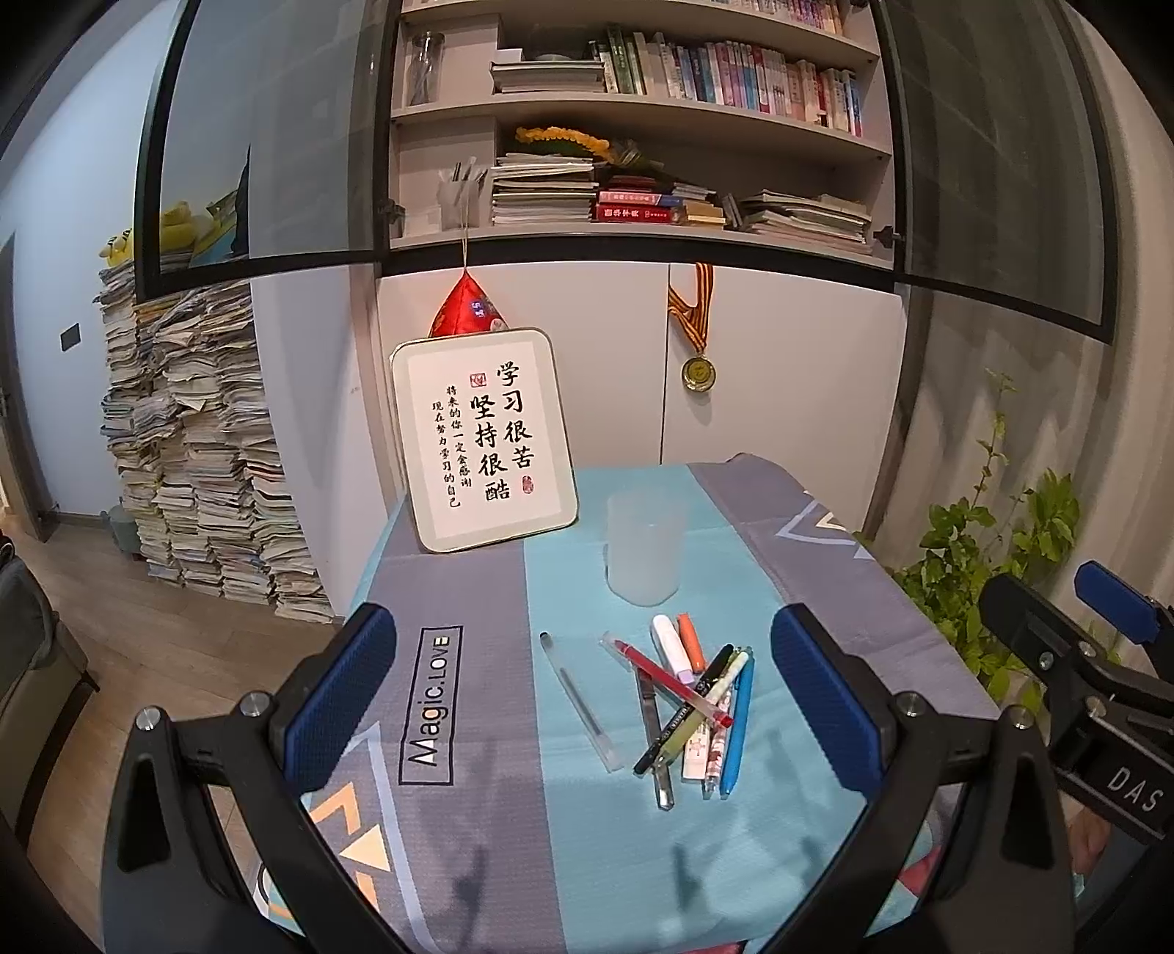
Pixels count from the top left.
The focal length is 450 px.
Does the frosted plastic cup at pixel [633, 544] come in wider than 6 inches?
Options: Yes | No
No
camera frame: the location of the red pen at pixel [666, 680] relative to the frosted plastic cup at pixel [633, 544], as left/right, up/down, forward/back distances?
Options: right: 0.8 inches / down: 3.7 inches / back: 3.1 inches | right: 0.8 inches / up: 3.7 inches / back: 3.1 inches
right: 0.8 inches / down: 3.7 inches / back: 3.1 inches
